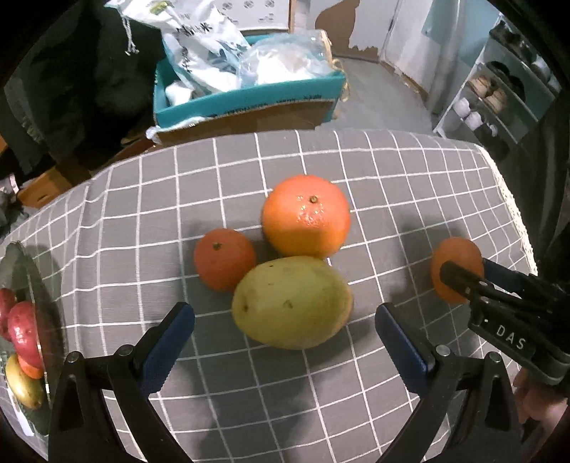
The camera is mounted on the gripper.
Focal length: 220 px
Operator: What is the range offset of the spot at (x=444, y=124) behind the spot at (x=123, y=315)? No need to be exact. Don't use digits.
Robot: Sixty-six centimetres
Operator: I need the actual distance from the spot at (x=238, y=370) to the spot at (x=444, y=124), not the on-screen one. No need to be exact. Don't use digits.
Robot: One hundred thirty centimetres
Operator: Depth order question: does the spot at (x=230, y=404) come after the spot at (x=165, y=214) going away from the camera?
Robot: No
